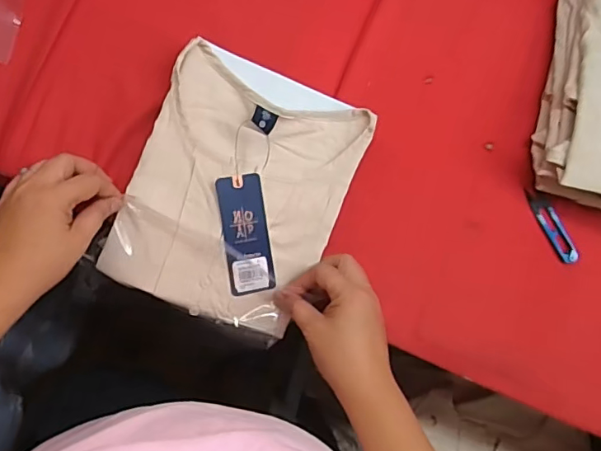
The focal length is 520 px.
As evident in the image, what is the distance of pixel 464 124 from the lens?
1.973ft

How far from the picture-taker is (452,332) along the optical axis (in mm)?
622

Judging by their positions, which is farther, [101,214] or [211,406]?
[101,214]

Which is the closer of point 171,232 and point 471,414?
point 171,232

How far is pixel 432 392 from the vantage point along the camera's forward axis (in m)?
0.79

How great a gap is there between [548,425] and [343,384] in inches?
20.93

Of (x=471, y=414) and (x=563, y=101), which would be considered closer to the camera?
(x=563, y=101)

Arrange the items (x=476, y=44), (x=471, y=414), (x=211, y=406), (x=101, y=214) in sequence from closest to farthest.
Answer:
(x=211, y=406) < (x=101, y=214) < (x=476, y=44) < (x=471, y=414)

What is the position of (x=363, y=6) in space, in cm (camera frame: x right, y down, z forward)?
(7.3, -25.2, 59.0)

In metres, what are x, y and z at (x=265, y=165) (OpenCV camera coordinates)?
(-0.036, -0.062, 0.533)

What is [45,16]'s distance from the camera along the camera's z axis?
52.0 centimetres

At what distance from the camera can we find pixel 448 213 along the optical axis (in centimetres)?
61.6

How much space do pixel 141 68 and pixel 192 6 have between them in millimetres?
93

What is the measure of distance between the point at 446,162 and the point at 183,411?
395 mm

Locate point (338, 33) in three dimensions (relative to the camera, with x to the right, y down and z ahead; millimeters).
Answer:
(43, -219, 586)

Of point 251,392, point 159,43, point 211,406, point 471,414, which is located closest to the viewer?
point 211,406

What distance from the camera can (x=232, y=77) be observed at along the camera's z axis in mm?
529

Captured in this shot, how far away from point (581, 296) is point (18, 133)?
674 millimetres

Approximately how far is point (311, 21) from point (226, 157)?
0.652 feet

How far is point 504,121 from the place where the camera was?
0.60m

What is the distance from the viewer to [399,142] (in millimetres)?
598

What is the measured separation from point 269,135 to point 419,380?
0.47 m

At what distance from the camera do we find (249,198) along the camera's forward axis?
52.4cm
